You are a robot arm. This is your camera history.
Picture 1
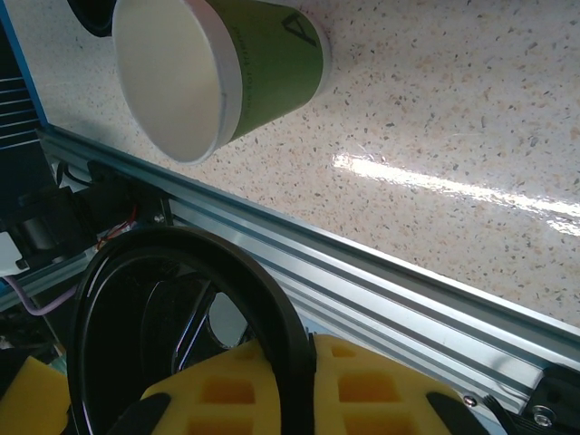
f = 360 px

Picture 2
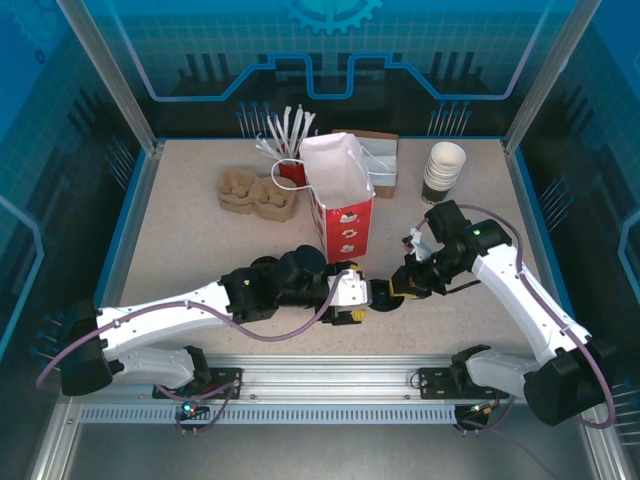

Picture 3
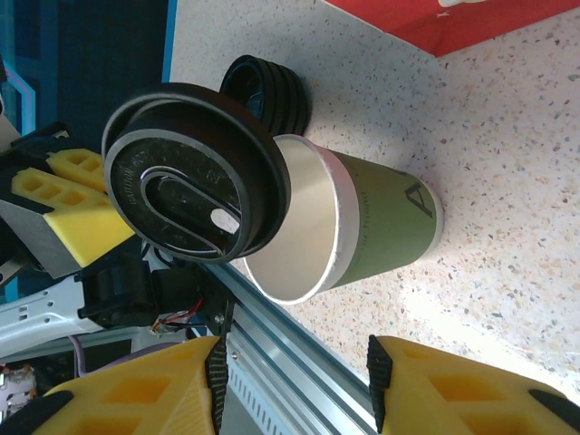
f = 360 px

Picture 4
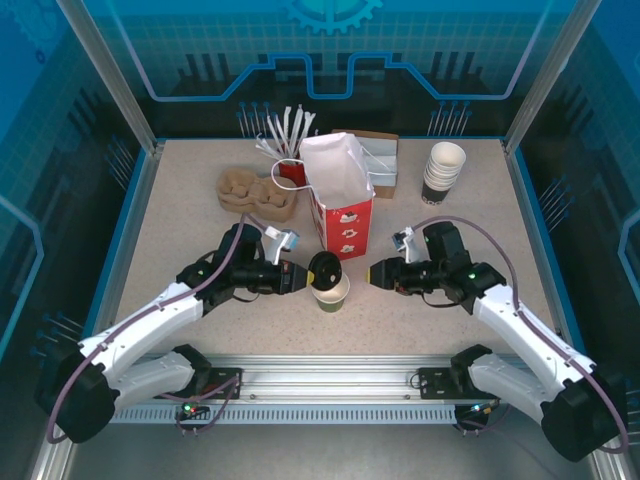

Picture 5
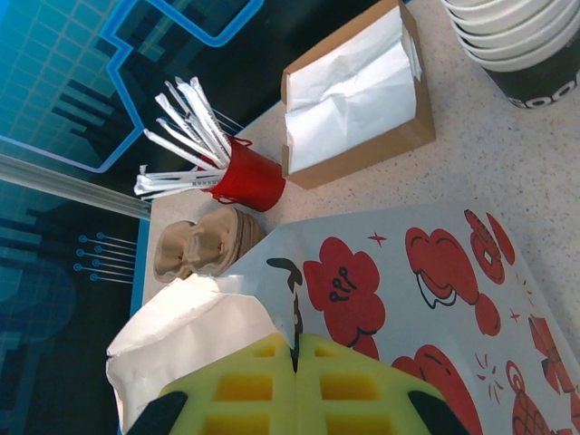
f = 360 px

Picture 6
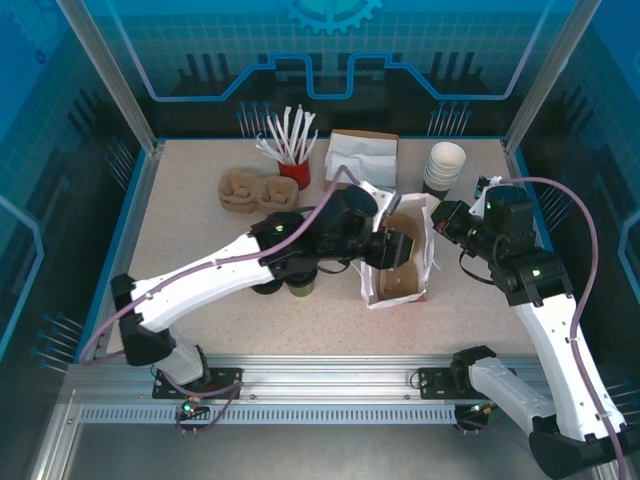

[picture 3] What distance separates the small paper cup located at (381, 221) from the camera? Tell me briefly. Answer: Close to 17.4 centimeters.
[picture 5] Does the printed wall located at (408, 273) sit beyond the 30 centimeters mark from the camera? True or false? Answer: false
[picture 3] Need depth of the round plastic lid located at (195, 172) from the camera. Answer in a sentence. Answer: It's about 14.4 centimeters away.
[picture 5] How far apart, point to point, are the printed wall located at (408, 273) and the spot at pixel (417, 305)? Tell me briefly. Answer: About 1.5 centimeters, straight-line.
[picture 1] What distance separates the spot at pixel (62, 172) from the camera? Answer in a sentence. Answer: It's roughly 64.7 centimeters from the lens.
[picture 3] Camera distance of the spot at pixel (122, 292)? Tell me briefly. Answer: Roughly 42.4 centimeters from the viewpoint.
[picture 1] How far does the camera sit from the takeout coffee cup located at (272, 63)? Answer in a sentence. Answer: That's 18.1 centimeters.
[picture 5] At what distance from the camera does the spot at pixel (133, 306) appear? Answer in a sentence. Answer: I'd estimate 88.6 centimeters.
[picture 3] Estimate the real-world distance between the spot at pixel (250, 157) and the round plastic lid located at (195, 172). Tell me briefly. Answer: Close to 2.4 centimeters.
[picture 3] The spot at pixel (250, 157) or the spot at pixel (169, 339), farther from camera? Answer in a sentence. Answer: The spot at pixel (169, 339) is further away.
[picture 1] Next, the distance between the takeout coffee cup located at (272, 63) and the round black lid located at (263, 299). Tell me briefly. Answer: About 13.9 centimeters apart.
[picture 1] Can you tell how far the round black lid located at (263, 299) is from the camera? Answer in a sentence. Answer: I'd say 8.3 centimeters.
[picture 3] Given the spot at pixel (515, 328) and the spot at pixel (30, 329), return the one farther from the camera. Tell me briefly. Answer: the spot at pixel (30, 329)
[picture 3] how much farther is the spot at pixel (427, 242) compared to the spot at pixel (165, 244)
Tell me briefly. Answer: About 4.7 centimeters further away.
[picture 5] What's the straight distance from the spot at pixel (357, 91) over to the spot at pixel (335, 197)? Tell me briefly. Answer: roughly 14.9 centimeters
